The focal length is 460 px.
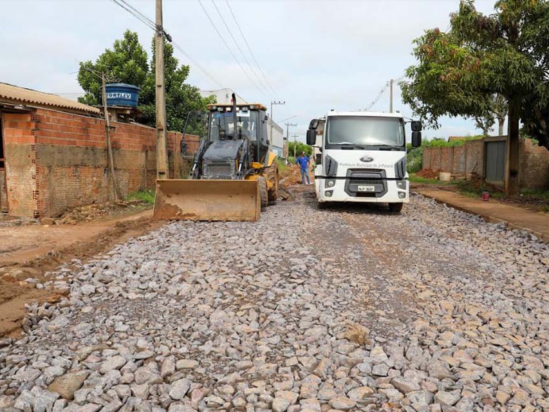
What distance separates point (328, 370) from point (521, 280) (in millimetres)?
3586

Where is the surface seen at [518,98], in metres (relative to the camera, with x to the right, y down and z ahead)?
(7.10, -3.14, 13.18)

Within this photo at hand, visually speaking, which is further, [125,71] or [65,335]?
[125,71]

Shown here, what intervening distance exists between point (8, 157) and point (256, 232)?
5926 millimetres

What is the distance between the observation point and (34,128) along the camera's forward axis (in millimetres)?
9927

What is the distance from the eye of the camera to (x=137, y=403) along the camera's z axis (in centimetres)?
294

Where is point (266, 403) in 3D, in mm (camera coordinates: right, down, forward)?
(-49, 1276, 2959)

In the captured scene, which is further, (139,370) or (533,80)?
(533,80)

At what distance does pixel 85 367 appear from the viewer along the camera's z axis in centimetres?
339

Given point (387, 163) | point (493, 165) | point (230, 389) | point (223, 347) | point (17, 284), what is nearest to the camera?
point (230, 389)

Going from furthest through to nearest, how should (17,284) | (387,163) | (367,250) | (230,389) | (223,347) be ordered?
(387,163), (367,250), (17,284), (223,347), (230,389)

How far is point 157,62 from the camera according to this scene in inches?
548

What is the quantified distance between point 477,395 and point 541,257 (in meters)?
4.82

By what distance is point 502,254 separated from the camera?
7.21 metres

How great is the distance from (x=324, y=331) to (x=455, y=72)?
10.4 m

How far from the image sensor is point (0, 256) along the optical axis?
6.97 metres

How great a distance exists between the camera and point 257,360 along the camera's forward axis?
11.5 feet

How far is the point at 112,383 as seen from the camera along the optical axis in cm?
318

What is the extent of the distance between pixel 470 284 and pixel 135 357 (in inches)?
153

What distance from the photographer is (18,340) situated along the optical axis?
383 centimetres

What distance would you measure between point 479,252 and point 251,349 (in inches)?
197

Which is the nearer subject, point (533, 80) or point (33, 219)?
point (33, 219)

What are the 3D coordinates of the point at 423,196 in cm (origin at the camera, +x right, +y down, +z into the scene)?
(548, -34, 1669)
